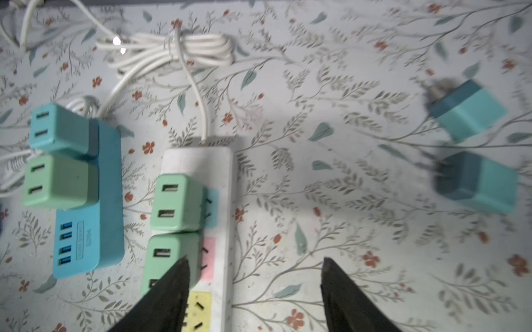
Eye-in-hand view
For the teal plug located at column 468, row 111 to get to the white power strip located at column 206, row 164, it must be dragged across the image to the left.
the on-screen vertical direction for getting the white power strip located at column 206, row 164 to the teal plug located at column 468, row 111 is up
